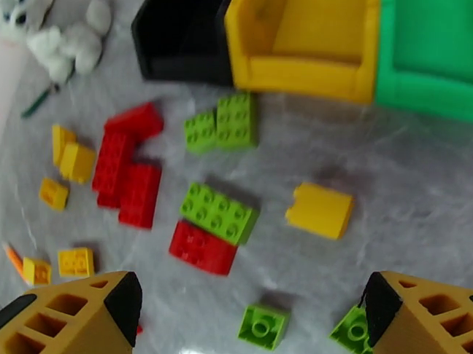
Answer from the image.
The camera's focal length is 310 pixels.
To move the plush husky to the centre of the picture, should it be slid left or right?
right
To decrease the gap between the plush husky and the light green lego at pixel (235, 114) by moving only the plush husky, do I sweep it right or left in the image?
right
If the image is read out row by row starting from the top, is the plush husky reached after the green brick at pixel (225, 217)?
no
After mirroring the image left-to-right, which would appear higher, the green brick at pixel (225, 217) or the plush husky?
the plush husky
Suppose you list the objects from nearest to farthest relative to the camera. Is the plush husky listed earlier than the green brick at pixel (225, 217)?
no
